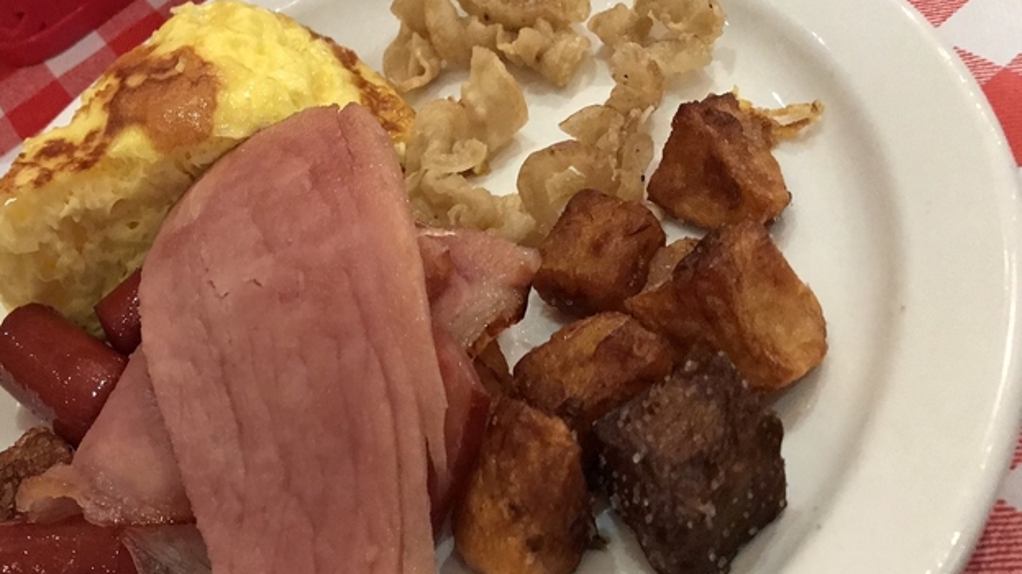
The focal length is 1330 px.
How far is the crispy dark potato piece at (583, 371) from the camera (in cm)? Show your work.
Edges: (531, 404), (645, 328)
Actual size ≈ 2.9 cm
Apparent size = √((645 - 531)² + (404 - 328)²) = 137 px
Distance from the camera = focal length · actual size / apparent size = 1330 · 2.9 / 137 = 28.2 cm
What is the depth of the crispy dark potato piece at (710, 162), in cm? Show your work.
Edges: (647, 194), (790, 194)
Actual size ≈ 3.4 cm
Apparent size = 790 - 647 = 143 px
Distance from the camera = focal length · actual size / apparent size = 1330 · 3.4 / 143 = 31.6 cm
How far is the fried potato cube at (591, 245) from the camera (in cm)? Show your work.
Edges: (630, 201), (574, 315)
Actual size ≈ 2.9 cm
Apparent size = √((630 - 574)² + (315 - 201)²) = 127 px
Distance from the camera = focal length · actual size / apparent size = 1330 · 2.9 / 127 = 30.4 cm
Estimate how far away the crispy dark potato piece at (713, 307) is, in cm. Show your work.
Edges: (684, 255), (792, 384)
Actual size ≈ 3.5 cm
Apparent size = √((792 - 684)² + (384 - 255)²) = 168 px
Distance from the camera = focal length · actual size / apparent size = 1330 · 3.5 / 168 = 27.7 cm
